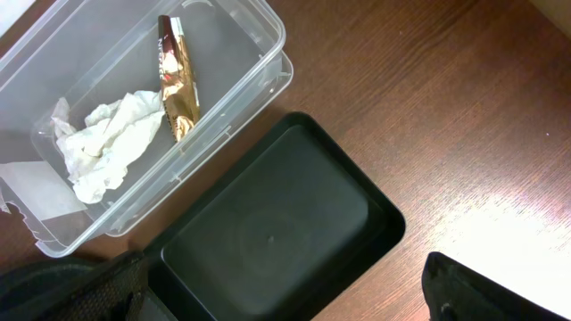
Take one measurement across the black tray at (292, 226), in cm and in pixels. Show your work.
Real size ~ 20.2 cm
Opposite edges: (214, 185), (325, 304)
Apparent size = sqrt((325 - 214)**2 + (304 - 185)**2) = 163 px
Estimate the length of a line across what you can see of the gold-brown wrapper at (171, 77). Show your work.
Real size ~ 3.8 cm
Opposite edges: (161, 79), (192, 74)
Apparent size = sqrt((192 - 161)**2 + (79 - 74)**2) = 31 px
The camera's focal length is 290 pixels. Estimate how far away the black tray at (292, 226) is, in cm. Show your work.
Depth = focal length * real size / apparent size = 290 * 20.2 / 163 = 35.9 cm
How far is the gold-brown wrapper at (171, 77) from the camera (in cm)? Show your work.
Depth = focal length * real size / apparent size = 290 * 3.8 / 31 = 35.5 cm
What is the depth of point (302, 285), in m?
0.357
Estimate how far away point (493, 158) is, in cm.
34.3
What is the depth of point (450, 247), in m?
0.344
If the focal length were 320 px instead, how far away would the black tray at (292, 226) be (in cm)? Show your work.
Depth = focal length * real size / apparent size = 320 * 20.2 / 163 = 39.7 cm
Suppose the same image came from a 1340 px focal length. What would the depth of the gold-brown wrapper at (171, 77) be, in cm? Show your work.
Depth = focal length * real size / apparent size = 1340 * 3.8 / 31 = 164.3 cm
